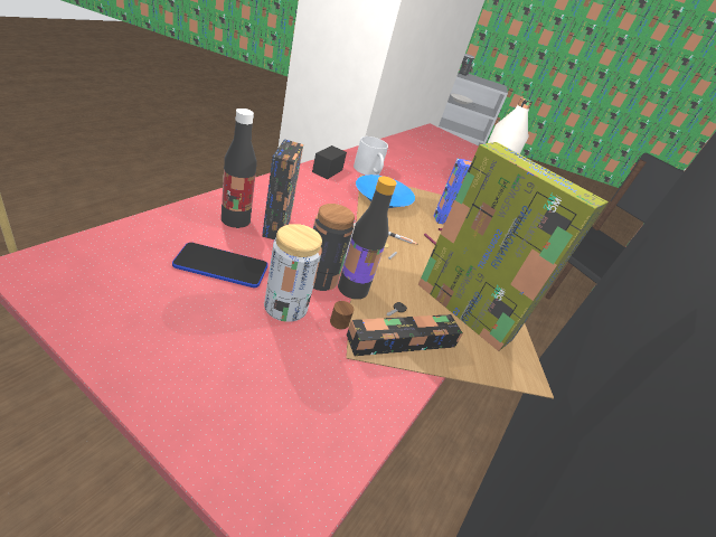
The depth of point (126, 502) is 108.8 centimetres.
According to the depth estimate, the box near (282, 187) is 79.5 centimetres from the camera.
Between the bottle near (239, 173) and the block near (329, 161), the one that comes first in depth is the bottle.
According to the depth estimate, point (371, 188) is 114.9 centimetres from the camera.
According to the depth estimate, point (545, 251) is 65.5 centimetres from the camera.
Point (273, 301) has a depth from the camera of 67.4 centimetres.
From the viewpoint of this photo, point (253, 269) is 77.1 centimetres away.
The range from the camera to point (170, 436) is 51.0 centimetres.
